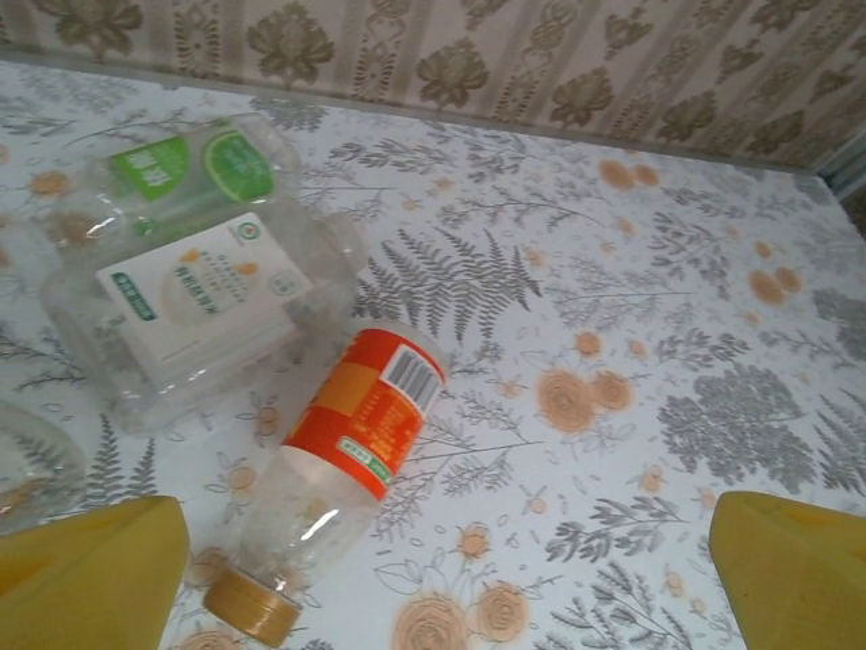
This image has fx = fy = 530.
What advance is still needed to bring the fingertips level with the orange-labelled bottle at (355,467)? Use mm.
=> 119 mm
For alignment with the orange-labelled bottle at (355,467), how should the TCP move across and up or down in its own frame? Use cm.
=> left: 4.0 cm; down: 9.2 cm
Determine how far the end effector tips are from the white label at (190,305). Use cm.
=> 21.2 cm
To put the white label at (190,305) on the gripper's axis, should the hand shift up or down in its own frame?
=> down
